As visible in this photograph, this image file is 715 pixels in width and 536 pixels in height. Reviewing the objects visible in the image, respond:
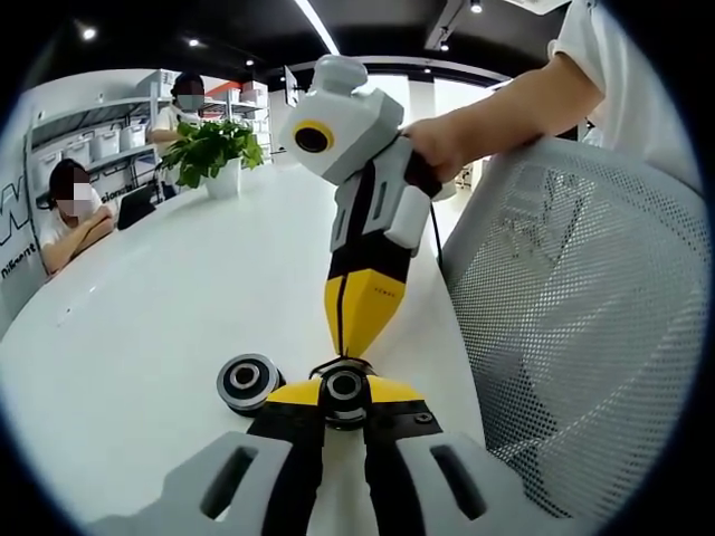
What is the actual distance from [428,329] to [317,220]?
298mm

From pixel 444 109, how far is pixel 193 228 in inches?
241.47

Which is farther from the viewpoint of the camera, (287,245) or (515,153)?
(287,245)

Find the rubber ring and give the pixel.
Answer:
[326,369]

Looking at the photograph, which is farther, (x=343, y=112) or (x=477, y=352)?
(x=477, y=352)

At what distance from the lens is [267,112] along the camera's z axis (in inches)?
155.47

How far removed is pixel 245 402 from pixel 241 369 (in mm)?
24

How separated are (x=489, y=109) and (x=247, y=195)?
684 mm

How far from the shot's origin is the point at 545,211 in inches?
6.09

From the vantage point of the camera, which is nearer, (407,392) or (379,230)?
(407,392)

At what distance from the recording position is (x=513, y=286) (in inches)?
6.77

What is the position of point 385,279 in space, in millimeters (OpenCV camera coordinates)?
(17, 4, 121)

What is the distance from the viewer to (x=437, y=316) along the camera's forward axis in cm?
19.6

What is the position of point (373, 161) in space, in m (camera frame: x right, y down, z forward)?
(0.014, -0.076, 0.149)

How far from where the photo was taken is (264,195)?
632 millimetres

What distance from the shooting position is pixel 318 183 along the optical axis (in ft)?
2.437

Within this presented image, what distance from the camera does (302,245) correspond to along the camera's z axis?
1.074 ft

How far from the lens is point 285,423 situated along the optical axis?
0.067m
